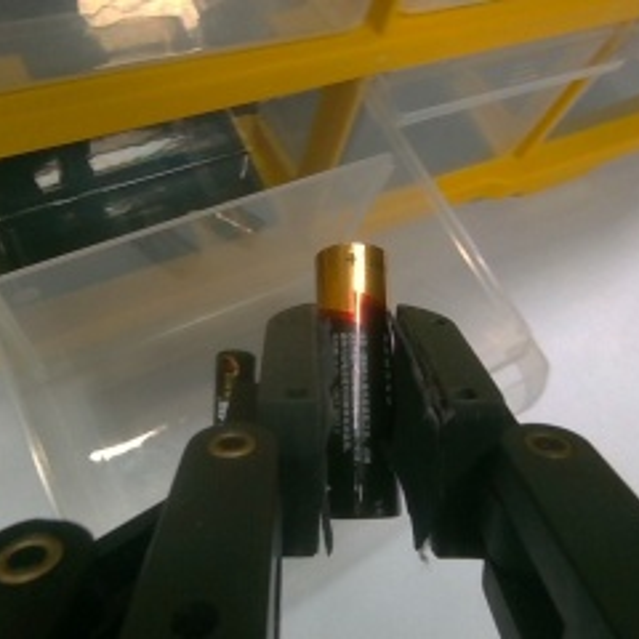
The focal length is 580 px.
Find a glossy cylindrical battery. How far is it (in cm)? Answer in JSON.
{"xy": [350, 262], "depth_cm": 9.4}
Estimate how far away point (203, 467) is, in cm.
6.7
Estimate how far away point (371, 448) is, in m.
0.090
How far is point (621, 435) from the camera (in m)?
0.262
